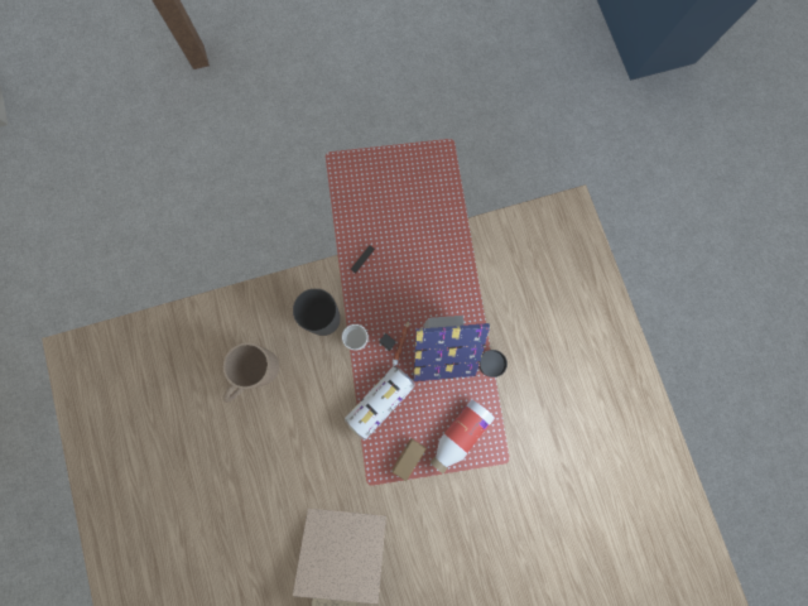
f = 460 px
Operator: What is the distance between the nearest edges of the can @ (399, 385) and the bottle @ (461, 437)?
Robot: 0.094 m
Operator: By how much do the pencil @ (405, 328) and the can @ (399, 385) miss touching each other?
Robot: 0.008 m
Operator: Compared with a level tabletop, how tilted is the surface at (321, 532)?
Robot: 22°
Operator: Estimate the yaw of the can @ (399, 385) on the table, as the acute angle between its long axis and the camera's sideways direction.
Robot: 47°
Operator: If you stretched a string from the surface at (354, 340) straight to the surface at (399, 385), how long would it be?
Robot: 0.129 m
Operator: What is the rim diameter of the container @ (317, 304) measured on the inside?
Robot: 0.070 m
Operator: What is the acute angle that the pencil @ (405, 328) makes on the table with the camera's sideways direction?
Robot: 72°
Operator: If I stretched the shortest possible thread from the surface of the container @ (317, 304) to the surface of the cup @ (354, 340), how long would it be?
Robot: 0.017 m
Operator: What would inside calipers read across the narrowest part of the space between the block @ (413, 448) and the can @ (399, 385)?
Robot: 0.059 m
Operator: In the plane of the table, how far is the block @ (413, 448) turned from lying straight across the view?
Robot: 58°
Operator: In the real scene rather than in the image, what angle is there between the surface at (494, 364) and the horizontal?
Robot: 0°
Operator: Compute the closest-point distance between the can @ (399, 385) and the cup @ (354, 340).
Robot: 0.063 m
